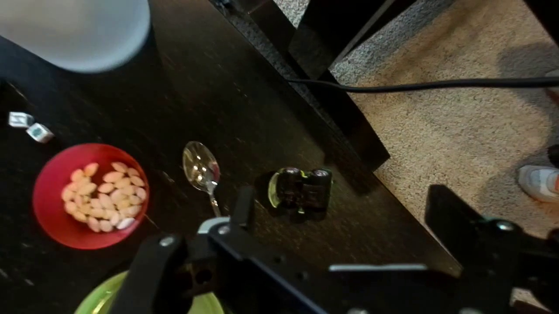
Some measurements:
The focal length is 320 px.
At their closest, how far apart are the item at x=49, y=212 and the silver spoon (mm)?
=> 45
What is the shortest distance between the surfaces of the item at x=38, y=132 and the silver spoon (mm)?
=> 162
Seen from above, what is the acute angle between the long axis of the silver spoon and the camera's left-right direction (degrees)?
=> 64
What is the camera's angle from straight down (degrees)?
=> 11
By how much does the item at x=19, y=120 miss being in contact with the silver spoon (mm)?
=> 191
